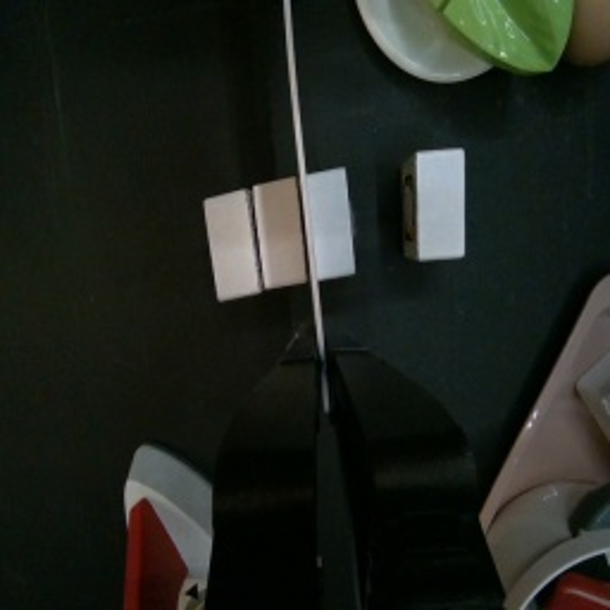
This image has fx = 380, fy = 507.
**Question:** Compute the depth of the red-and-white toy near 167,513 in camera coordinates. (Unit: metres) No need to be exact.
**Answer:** Its depth is about 0.20 metres.

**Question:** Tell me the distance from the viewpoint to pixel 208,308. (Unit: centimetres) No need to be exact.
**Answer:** 21 centimetres.

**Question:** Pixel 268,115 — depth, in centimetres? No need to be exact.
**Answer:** It's 20 centimetres away.

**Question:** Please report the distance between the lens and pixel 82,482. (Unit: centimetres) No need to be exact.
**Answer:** Pixel 82,482 sits about 22 centimetres away.

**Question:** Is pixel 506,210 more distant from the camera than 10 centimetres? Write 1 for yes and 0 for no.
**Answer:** 1

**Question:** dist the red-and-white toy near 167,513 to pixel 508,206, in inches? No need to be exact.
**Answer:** Around 9 inches.

